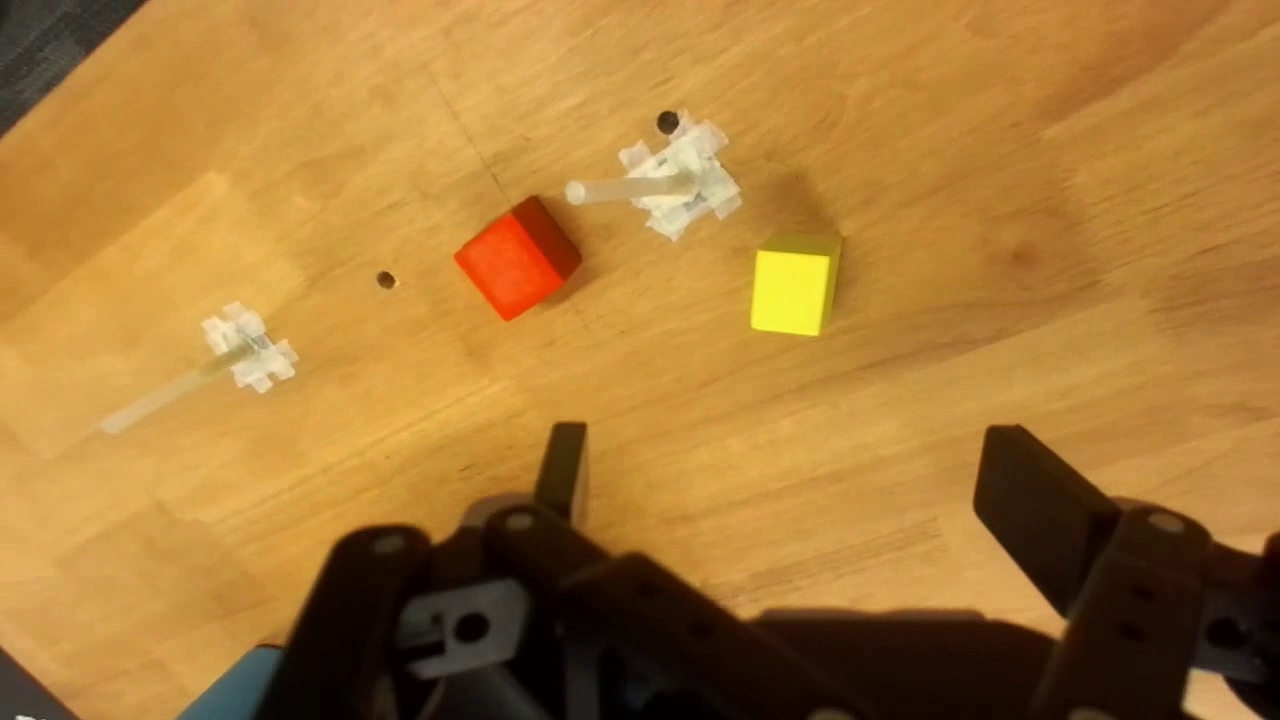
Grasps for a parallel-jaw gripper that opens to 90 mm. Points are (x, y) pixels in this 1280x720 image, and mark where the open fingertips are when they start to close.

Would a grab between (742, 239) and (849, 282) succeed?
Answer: Yes

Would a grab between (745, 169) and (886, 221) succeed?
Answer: No

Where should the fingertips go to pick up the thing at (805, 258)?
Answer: [[732, 266], [851, 283]]

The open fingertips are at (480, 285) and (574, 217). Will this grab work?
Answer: Yes

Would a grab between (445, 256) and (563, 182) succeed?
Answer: Yes

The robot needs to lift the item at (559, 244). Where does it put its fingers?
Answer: [[488, 170], [551, 330]]

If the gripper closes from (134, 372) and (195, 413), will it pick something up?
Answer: Yes

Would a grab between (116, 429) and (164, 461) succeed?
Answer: No

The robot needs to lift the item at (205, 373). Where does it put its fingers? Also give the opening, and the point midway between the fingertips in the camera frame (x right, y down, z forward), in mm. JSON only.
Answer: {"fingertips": [[133, 382], [185, 422]], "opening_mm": 28, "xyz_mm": [-221, 17, 336]}

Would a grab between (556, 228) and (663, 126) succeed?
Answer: Yes

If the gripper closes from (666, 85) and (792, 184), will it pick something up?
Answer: No

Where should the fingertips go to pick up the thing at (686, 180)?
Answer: [[574, 243], [672, 139]]

